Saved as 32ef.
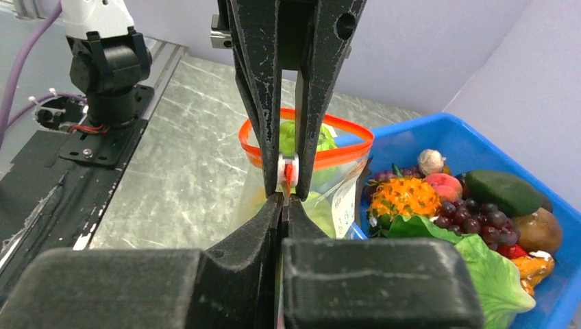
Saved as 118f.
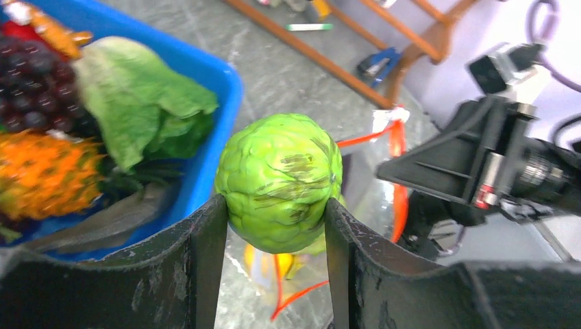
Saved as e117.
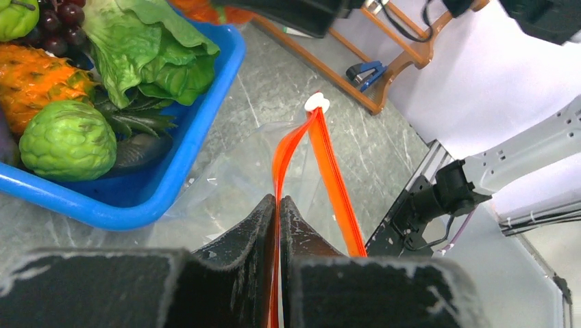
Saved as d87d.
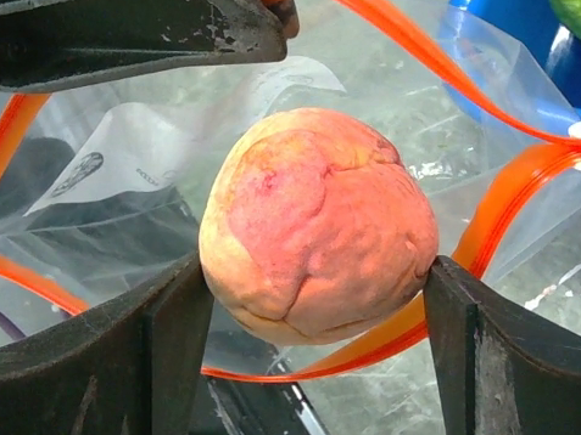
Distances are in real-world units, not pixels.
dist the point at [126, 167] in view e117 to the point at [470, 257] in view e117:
70.4 cm
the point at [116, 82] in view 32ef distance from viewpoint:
38.0 cm
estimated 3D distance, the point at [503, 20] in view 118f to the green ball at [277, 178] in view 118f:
70.6 cm
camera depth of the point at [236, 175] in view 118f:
13.2 cm
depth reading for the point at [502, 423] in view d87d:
7.7 cm
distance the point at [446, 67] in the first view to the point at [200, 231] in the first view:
71.1 cm
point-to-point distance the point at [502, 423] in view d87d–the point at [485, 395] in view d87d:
0.9 cm
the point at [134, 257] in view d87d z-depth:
41.2 cm
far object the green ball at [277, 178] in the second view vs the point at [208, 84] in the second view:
the point at [208, 84] in the second view
